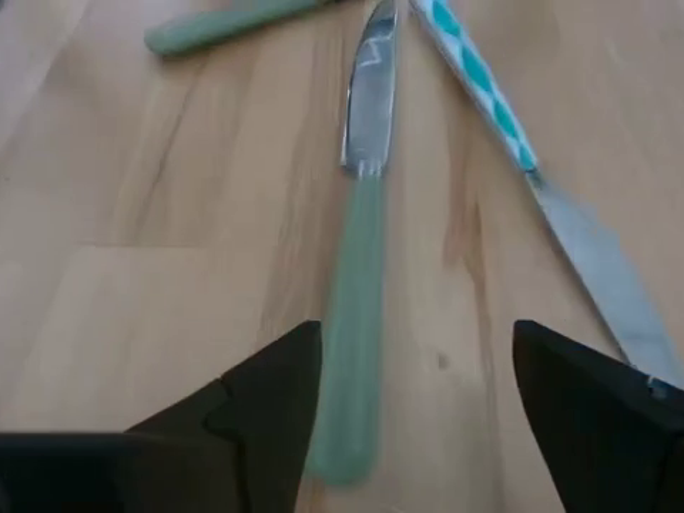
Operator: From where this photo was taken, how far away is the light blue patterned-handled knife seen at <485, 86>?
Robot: 18.0 cm
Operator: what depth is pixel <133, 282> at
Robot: 15.5 cm
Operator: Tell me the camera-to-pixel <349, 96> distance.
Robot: 19.4 cm
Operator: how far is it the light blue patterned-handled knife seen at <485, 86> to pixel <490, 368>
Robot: 11.1 cm
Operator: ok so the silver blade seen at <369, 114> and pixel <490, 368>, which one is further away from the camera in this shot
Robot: the silver blade seen at <369, 114>
